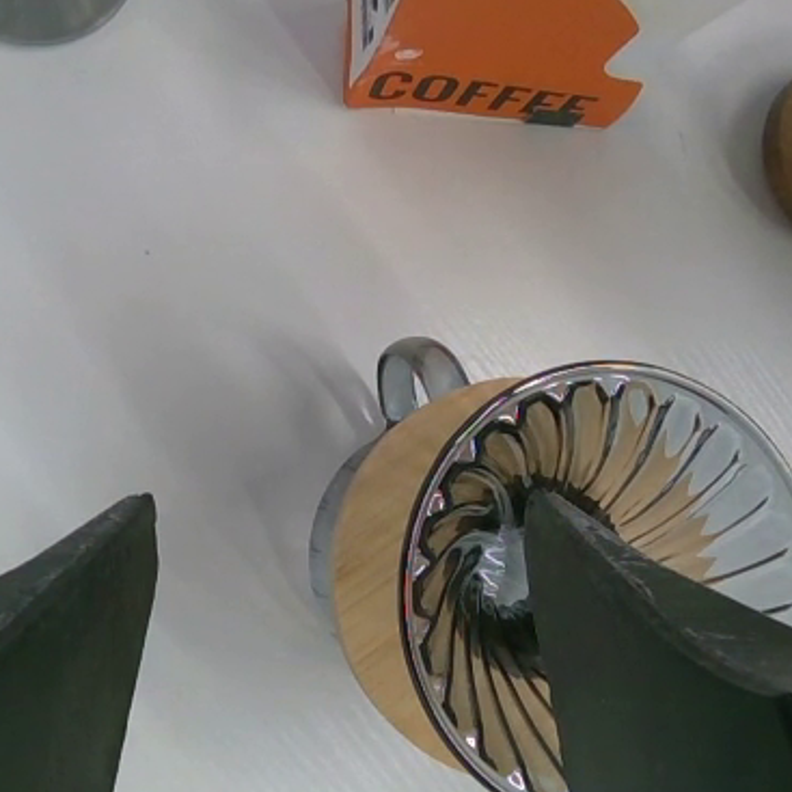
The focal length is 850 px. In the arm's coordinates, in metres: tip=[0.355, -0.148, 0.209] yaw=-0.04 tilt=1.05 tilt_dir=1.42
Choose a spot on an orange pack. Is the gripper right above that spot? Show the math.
Orange pack: pixel (465, 26)
Where the gripper would land: (261, 534)
Error right in the image ≈ 0.066 m
Error up in the image ≈ 0.180 m
Image right, in the arm's axes = (cos(yaw), sin(yaw)) = (cos(-0.04), sin(-0.04)) = (0.999, -0.040)
Image up, in the arm's axes = (-sin(yaw), cos(yaw)) = (0.040, 0.999)
Move = error right × image right + error up × image up = 0.066 × (0.999, -0.040) + 0.180 × (0.040, 0.999) = (0.073, 0.177) m
New position = tip + move = (0.355, -0.148) + (0.073, 0.177) = (0.428, 0.029) m
Length of the move = √(0.073² + 0.177²) = 0.191 m
Lined up (within 0.02 m)? 0.191 ≥ 0.02, so no
